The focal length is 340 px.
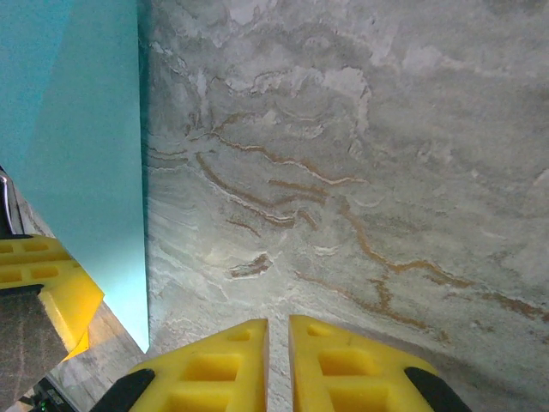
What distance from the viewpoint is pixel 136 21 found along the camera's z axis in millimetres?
141

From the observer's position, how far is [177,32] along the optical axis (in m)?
0.128

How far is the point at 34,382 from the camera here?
0.452 ft

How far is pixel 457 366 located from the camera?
3.30 inches

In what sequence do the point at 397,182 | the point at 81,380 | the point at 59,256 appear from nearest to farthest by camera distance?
the point at 397,182 < the point at 59,256 < the point at 81,380

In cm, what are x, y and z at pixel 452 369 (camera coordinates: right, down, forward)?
(4.5, 4.2, 8.5)

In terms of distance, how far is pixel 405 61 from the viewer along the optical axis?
77 mm

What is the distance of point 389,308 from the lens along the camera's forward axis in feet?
0.305

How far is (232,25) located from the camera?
0.358ft

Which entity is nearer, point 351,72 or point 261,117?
point 351,72

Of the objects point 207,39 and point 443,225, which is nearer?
point 443,225

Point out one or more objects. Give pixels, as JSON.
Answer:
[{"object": "blue paper", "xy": [86, 130]}]

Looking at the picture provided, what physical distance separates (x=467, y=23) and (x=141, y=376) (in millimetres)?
95

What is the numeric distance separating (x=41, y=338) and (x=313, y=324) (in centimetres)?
11.8

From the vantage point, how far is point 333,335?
0.258ft

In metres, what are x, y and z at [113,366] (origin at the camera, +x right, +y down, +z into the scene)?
(-0.125, 0.123, 0.255)

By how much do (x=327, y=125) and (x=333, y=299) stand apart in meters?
0.053
